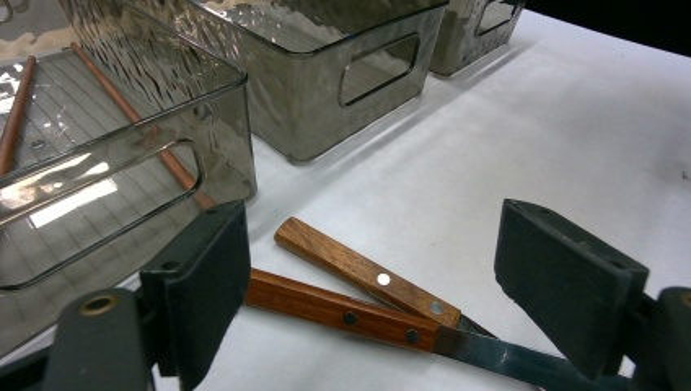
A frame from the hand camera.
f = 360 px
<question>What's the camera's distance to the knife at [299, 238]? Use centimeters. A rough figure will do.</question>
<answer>~18cm.</answer>
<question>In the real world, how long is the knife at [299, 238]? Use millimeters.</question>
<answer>~103mm.</answer>
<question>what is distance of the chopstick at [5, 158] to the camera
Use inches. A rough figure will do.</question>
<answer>~8in.</answer>
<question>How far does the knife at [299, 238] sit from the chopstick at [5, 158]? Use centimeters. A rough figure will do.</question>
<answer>~18cm.</answer>
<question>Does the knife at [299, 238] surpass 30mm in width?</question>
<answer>No.</answer>
